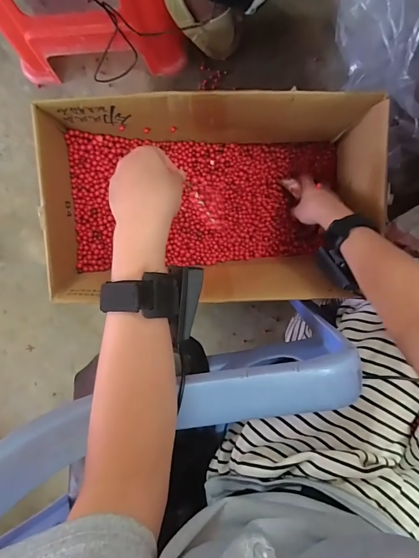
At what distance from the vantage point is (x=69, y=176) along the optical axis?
49.1 cm

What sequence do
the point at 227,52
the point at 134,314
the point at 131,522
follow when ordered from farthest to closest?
1. the point at 227,52
2. the point at 134,314
3. the point at 131,522

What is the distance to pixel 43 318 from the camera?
3.014 ft

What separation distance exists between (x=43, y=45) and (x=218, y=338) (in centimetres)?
76.3

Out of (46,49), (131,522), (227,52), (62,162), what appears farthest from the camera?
(227,52)

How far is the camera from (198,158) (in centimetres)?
52.4

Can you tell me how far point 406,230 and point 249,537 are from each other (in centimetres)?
44.8

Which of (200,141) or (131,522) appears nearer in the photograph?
(131,522)

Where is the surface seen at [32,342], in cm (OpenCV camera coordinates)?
(-48.2, 17.4, 91.4)

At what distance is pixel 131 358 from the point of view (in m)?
0.243

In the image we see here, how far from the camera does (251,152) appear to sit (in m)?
0.544

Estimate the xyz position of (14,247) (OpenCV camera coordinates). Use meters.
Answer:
(-0.507, -0.082, 0.875)

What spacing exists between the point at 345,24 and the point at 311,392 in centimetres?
81.2

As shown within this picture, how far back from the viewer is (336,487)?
1.223 ft

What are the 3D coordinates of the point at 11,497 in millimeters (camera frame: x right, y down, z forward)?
(-149, 165, 254)

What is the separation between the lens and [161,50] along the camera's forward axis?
79.0 cm

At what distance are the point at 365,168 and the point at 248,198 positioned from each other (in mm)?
175

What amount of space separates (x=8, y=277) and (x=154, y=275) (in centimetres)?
78.9

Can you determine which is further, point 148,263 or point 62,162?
point 62,162

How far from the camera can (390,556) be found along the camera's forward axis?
0.183 metres

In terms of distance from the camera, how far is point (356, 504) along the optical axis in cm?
36.1

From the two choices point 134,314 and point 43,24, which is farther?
point 43,24

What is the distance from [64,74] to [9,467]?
0.858 metres
